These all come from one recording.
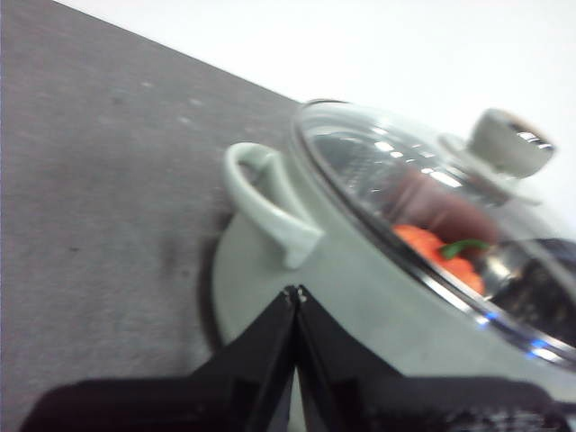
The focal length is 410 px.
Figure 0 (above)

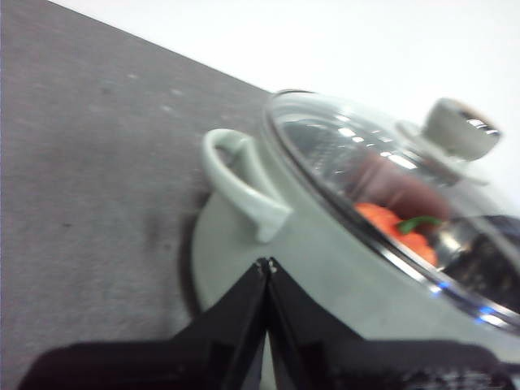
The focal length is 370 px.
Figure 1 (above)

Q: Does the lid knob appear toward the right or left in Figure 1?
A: Right.
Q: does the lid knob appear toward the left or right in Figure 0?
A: Right.
